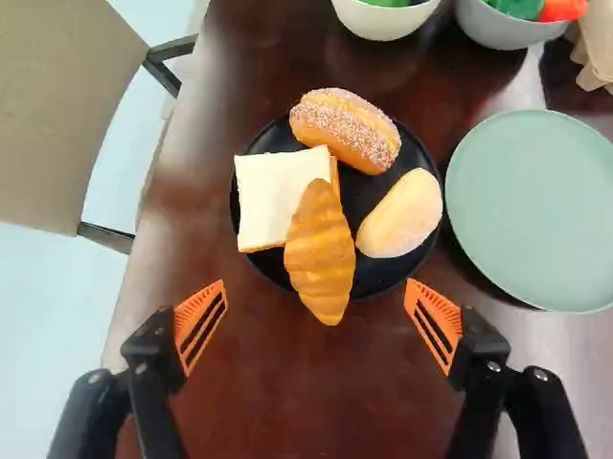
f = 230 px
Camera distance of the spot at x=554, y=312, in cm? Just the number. 24.1
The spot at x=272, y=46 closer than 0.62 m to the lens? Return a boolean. True
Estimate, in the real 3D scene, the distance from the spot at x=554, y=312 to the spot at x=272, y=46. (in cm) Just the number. 50.8
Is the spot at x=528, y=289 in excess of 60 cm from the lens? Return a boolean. False
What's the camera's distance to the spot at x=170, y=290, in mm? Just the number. 275
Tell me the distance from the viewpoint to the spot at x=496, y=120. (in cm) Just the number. 29.3
